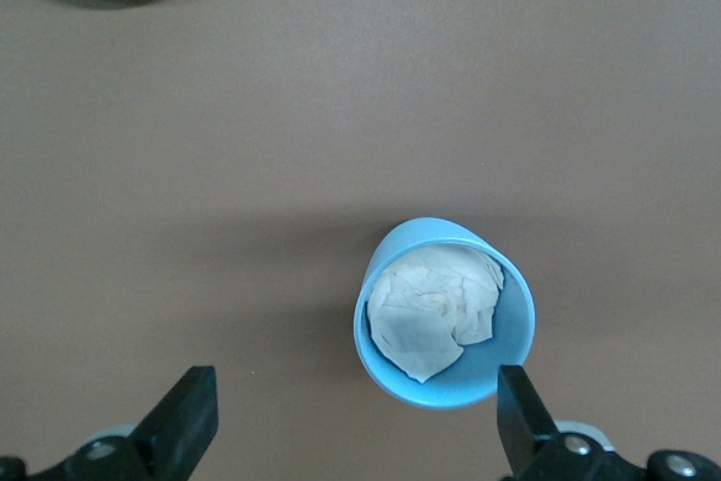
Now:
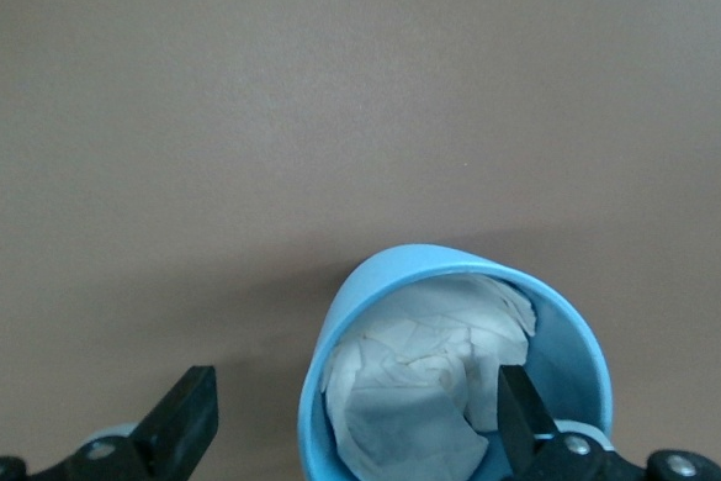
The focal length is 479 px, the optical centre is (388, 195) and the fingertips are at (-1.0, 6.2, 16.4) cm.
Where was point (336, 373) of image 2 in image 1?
[375, 292]
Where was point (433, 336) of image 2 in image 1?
[438, 280]
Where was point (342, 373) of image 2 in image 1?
[378, 293]
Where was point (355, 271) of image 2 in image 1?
[392, 231]
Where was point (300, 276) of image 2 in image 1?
[350, 227]
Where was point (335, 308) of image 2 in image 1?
[377, 255]
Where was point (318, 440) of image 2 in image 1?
[363, 329]
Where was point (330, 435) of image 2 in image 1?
[368, 328]
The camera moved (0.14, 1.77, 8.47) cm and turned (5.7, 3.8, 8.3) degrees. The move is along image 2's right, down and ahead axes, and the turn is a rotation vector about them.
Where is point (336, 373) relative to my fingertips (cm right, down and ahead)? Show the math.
Same point in image 1: (375, 292)
Lens distortion: small, but the parallax is too slight for a reliable depth
Estimated depth ≈ 15.6 cm
Right of the camera = (x - centre x) · depth / focal length = (336 - 388) · 15.6 / 479 = -1.7 cm
Down from the camera = (y - centre y) · depth / focal length = (373 - 195) · 15.6 / 479 = 5.8 cm
From the fingertips = (right, down, depth) - fingertips = (-1.7, 5.8, 15.6) - (-1.0, 6.2, 16.4) = (-0.7, -0.4, -0.8) cm
Would closing now pinch that exact spot? yes
